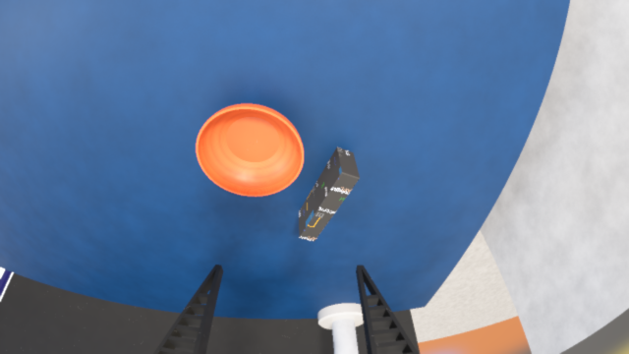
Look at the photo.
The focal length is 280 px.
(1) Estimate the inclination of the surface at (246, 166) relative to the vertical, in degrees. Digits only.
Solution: 61
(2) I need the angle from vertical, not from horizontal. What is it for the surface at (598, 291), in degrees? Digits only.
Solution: 0
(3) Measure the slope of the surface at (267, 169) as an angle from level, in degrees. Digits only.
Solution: 34
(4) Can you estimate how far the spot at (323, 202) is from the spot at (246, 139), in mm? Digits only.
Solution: 82
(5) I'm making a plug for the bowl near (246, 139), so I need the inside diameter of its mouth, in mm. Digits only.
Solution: 80
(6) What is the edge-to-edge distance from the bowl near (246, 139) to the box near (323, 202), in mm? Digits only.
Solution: 26
